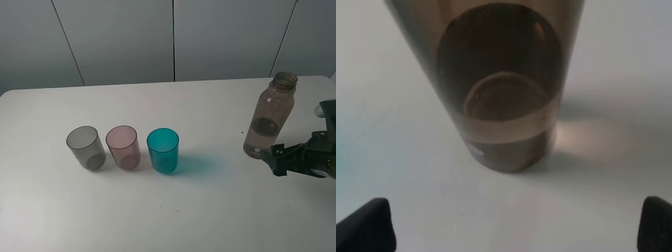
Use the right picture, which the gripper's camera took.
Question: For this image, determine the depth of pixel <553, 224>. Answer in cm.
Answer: It's about 21.3 centimetres away.

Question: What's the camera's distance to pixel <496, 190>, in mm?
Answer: Roughly 224 millimetres.

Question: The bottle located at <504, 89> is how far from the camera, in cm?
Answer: Close to 13.1 centimetres.

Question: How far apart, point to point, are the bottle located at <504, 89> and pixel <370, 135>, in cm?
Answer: Close to 15.5 centimetres.

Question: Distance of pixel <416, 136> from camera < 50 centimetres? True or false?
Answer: true

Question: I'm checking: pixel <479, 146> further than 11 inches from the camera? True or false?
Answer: false

